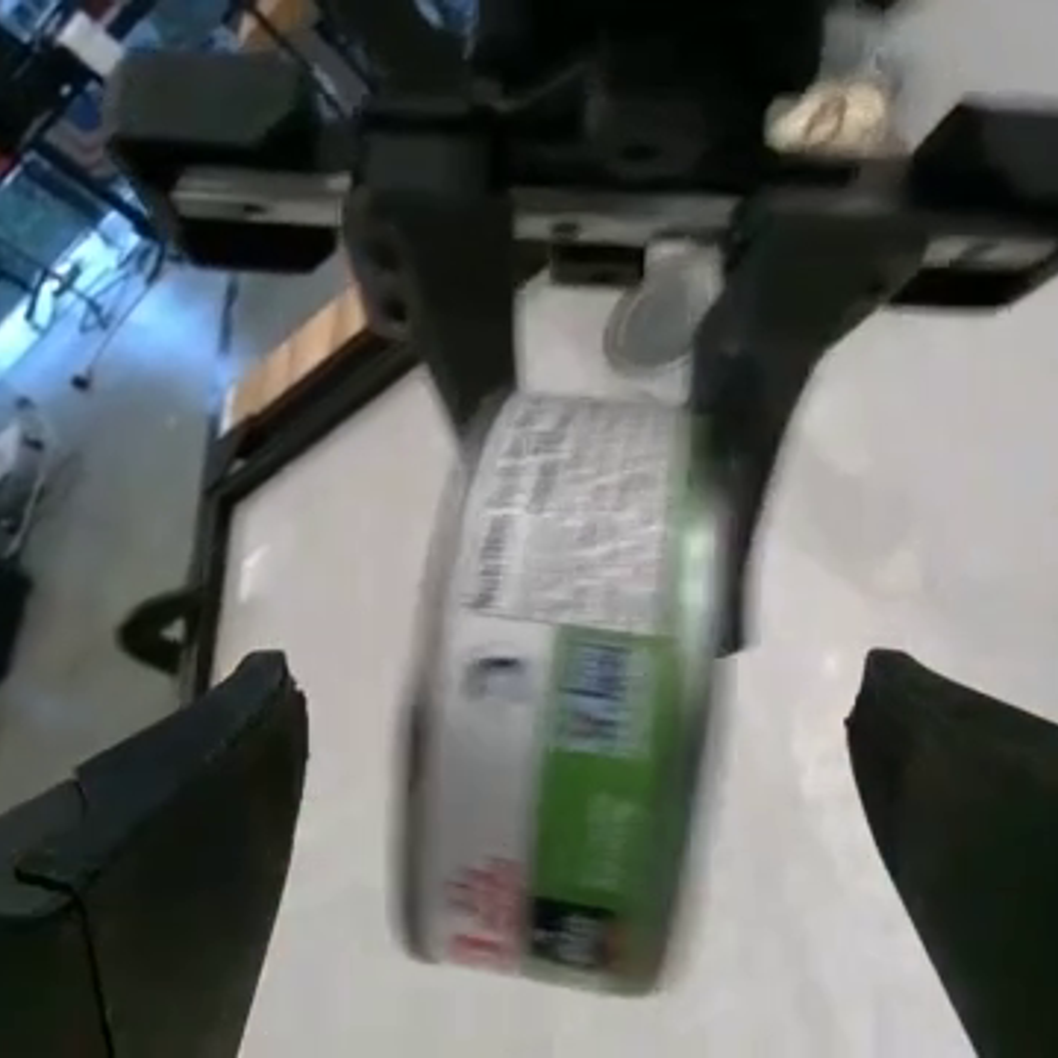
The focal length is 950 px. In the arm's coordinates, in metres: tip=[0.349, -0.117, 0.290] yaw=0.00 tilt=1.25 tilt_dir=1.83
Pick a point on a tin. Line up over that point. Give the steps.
Tin: at (565, 706)
Where the gripper would land: (576, 703)
Gap right in the image ≈ 0.001 m
Gap up in the image ≈ -0.004 m
Image right, in the arm's axes = (cos(yaw), sin(yaw)) = (cos(0.00), sin(0.00)) = (1.000, 0.000)
Image up, in the arm's axes = (-sin(yaw), cos(yaw)) = (0.000, 1.000)
Move = gap right * image right + gap up * image up = 0.001 * (1.000, 0.000) + (-0.004) * (0.000, 1.000) = (0.001, -0.004) m
Target = tip + move = (0.349, -0.117) + (0.001, -0.004) = (0.350, -0.121) m
Distance to move = sqrt(0.001^2 + (-0.004)^2) = 0.004 m
Already lined up (within 0.02 m)? 0.004 < 0.02, so yes
